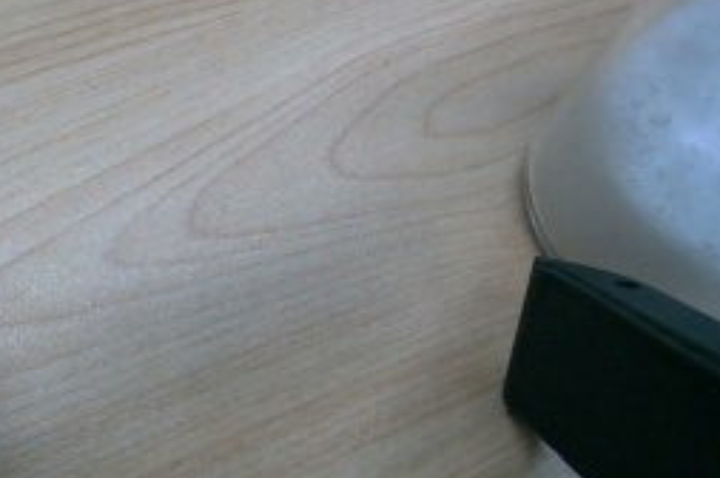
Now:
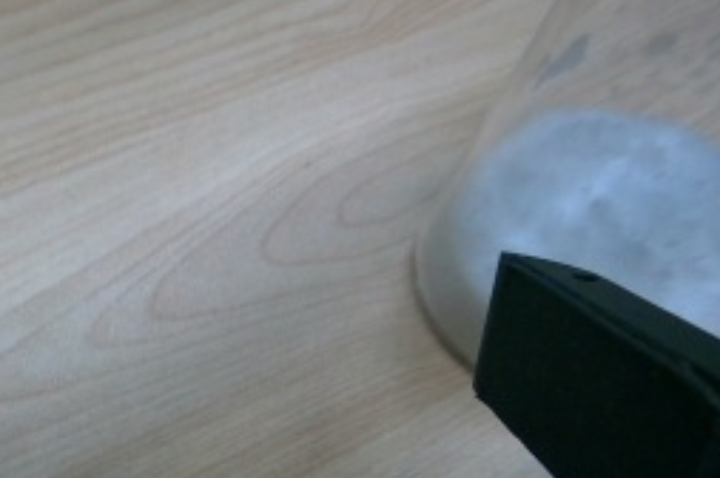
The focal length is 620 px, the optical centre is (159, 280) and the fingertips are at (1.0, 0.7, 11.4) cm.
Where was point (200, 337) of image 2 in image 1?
[253, 259]
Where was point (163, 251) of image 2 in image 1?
[206, 155]
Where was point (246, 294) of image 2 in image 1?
[311, 211]
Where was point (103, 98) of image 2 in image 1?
out of view
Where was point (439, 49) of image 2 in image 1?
out of view
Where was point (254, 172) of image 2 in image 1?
[320, 68]
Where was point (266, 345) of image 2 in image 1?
[336, 274]
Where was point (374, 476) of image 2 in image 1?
[478, 442]
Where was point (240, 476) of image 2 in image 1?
[303, 436]
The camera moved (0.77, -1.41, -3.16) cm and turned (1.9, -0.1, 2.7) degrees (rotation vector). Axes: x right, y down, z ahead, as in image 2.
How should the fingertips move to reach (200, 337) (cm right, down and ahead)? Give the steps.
Same point in image 1: (253, 259)
Lens distortion: small
Corrected for the turn = (253, 259) rotated by (-1.9, 0.1, -2.7) degrees = (253, 275)
Shift in y = 275 - 337 = -62 px
Pixels from centre = 275 - 280 = -5 px
Depth = (focal length · move down - pixels from centre · move ahead) / shift = (620 · (-1.41) - (-5) · (-3.16)) / (-62) = (-874.2 - 15.8) / (-62) = -890 / (-62) = 14.4 cm
Right of the camera = (x - centre x) · depth / focal length = (200 - 159) · 14.4 / 620 = 1.0 cm
Down from the camera = (y - centre y) · depth / focal length = (337 - 280) · 14.4 / 620 = 1.3 cm
Offset = (right, down, depth) - fingertips = (1.0, 1.3, 14.4) - (1.0, 0.7, 11.4) = (0.0, 0.6, 3.0) cm
Is that point where the fingertips would close? no
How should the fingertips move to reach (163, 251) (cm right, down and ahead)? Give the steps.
Same point in image 1: (206, 155)
Lens distortion: small
Corrected for the turn = (206, 155) rotated by (-1.9, 0.1, -2.7) degrees = (201, 174)
Shift in y = 174 - 251 = -77 px
Pixels from centre = 174 - 280 = -106 px
Depth = (focal length · move down - pixels from centre · move ahead) / shift = (620 · (-1.41) - (-106) · (-3.16)) / (-77) = (-874.2 - 334.96) / (-77) = -1209.16 / (-77) = 15.7 cm
Right of the camera = (x - centre x) · depth / focal length = (163 - 159) · 15.7 / 620 = 0.1 cm
Down from the camera = (y - centre y) · depth / focal length = (251 - 280) · 15.7 / 620 = -0.7 cm
Offset = (right, down, depth) - fingertips = (0.1, -0.7, 15.7) - (1.0, 0.7, 11.4) = (-0.9, -1.4, 4.3) cm
Is that point where the fingertips would close? no
